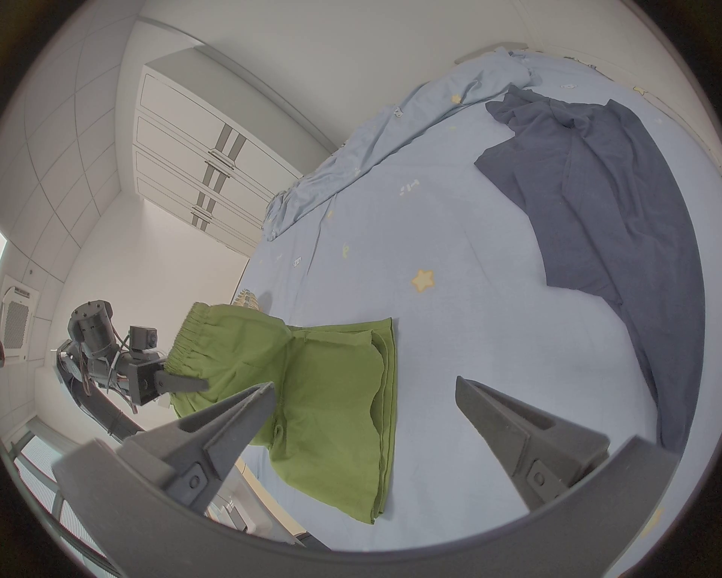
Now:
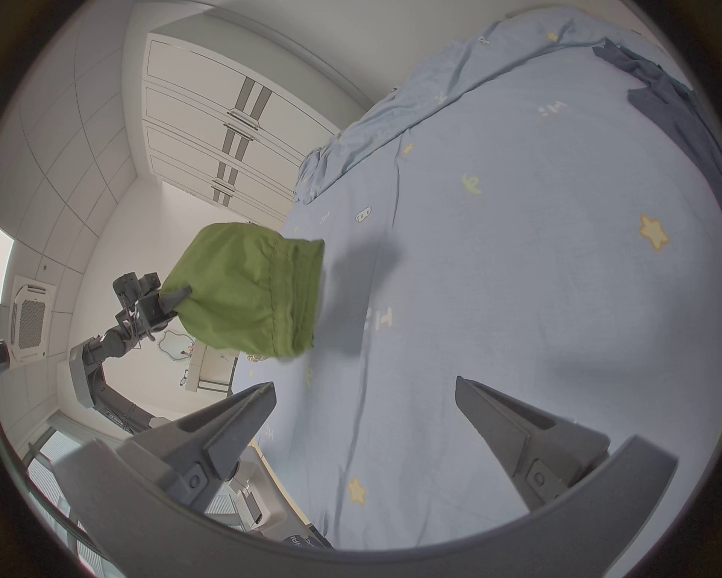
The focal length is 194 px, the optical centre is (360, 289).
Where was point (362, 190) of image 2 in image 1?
[301, 242]
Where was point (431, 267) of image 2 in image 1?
[316, 302]
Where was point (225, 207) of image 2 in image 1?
[202, 231]
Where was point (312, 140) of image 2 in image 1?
[280, 182]
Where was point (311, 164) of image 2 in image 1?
[275, 206]
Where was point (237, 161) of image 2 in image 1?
[215, 193]
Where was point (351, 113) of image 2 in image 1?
[316, 155]
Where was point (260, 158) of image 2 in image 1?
[235, 193]
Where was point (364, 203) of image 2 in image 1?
[299, 253]
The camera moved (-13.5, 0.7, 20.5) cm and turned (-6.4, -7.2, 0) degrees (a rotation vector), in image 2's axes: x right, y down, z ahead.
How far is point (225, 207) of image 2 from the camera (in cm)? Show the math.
Same point in image 1: (202, 231)
Lens distortion: too large to triangulate
Depth by eye ≈ 182.8 cm
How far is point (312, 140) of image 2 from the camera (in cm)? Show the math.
Same point in image 1: (280, 182)
Lens distortion: too large to triangulate
Depth by eye ≈ 103.3 cm
